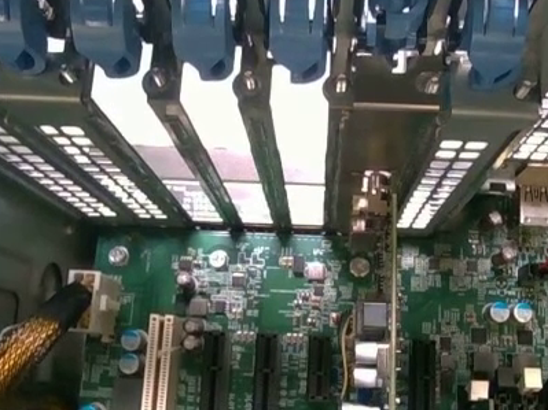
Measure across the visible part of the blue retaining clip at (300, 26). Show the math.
Physical size ≈ 1.1 cm
Edge pixels: (269, 26), (325, 27)
Apparent size = √((325 - 269)² + (27 - 26)²) = 56 px
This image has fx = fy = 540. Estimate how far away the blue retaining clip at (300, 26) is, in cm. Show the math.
Depth = focal length · physical size / apparent size = 540 · 1.1 / 56 = 10.6 cm
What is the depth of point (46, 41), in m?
0.116
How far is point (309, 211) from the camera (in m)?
0.204
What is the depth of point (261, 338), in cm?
21.8
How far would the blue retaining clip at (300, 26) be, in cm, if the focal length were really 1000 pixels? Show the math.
Depth = focal length · physical size / apparent size = 1000 · 1.1 / 56 = 19.6 cm
